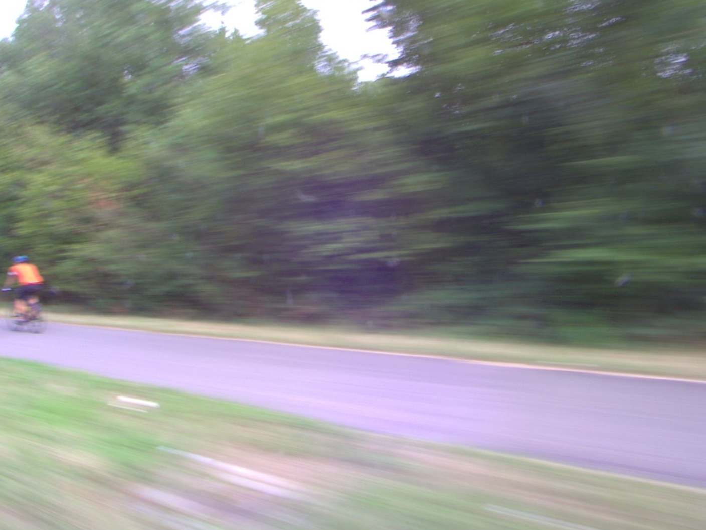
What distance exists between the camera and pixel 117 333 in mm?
10674

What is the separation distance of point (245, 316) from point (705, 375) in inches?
359

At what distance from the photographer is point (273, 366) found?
723 centimetres

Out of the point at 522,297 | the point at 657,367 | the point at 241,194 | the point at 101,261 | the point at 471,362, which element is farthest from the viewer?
the point at 101,261

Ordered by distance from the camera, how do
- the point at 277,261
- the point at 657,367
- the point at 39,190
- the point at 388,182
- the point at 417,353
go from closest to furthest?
the point at 657,367
the point at 417,353
the point at 388,182
the point at 277,261
the point at 39,190

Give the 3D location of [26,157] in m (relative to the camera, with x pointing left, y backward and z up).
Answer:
(9.81, -14.87, 3.11)

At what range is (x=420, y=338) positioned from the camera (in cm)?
826

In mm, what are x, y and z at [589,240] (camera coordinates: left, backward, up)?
(-3434, -7141, 340)

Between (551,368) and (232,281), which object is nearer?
(551,368)

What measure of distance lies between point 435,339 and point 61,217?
12825mm

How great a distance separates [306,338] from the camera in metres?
8.86

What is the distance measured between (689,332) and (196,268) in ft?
33.4

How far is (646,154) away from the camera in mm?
8173

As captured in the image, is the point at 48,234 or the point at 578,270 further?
the point at 48,234

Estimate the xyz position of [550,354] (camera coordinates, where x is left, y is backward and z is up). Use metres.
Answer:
(-2.80, -6.93, -1.22)

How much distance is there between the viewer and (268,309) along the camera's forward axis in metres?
11.2

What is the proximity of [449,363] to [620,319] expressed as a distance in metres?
2.63

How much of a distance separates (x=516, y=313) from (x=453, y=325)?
1733mm

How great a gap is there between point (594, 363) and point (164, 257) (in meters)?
11.2

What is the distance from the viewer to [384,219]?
10503mm

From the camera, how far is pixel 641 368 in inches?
237

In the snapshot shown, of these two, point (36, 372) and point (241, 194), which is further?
point (241, 194)

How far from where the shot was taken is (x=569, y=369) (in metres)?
6.23
